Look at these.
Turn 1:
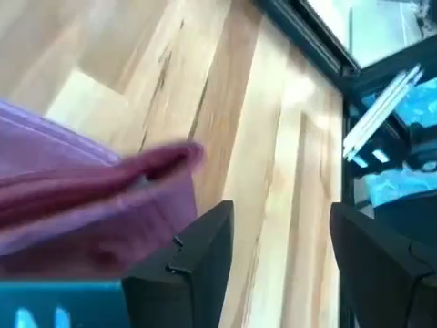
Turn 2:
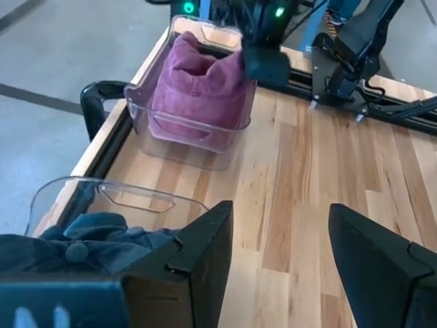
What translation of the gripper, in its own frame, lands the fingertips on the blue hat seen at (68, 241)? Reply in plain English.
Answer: 17.9 centimeters to the left, 9.3 centimeters down and 12.0 centimeters forward to reach the blue hat seen at (68, 241).
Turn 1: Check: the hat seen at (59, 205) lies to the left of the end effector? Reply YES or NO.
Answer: YES.
